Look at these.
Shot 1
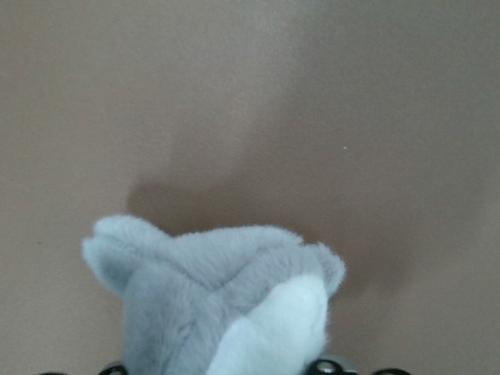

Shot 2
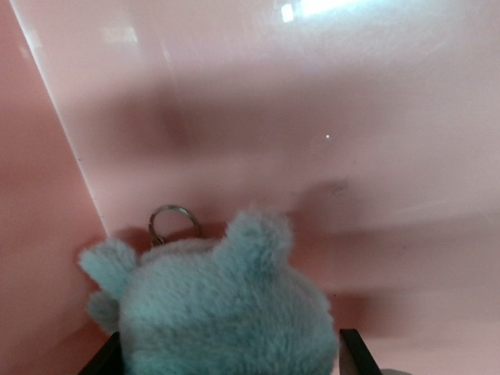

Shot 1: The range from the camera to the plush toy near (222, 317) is 12cm.
